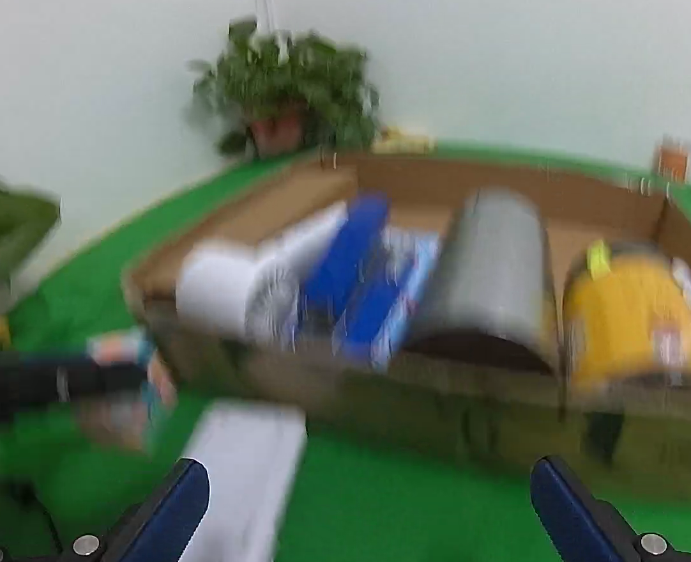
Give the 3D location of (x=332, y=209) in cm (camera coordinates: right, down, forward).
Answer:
(-1.3, -7.0, 38.2)

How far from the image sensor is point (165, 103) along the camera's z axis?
30.99 inches

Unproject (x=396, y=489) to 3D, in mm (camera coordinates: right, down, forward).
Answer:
(25, 105, 179)

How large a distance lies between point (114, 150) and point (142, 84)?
163mm

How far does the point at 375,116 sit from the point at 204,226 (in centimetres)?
75.7

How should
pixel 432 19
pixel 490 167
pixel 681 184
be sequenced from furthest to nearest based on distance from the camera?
pixel 432 19
pixel 681 184
pixel 490 167

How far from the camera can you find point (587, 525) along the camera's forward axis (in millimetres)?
62

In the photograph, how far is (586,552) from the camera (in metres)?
0.060

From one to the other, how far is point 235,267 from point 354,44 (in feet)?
3.093

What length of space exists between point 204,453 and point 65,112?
74.8 centimetres

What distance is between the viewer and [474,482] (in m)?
0.174

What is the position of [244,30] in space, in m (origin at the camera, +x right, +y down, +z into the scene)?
(-0.265, -0.662, 0.853)

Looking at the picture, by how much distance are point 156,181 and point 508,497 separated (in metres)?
0.907

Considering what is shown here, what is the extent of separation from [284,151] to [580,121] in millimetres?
723

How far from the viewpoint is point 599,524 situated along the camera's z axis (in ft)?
0.197

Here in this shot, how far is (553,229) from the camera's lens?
0.386 m

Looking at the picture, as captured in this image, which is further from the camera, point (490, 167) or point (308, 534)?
point (490, 167)

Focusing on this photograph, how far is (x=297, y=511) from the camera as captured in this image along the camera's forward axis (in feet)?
0.577

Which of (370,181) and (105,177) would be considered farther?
(105,177)

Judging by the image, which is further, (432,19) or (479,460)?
(432,19)

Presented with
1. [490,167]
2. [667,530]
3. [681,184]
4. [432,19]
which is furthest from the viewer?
[432,19]

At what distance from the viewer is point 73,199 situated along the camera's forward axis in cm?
64.6

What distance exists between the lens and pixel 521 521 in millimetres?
150
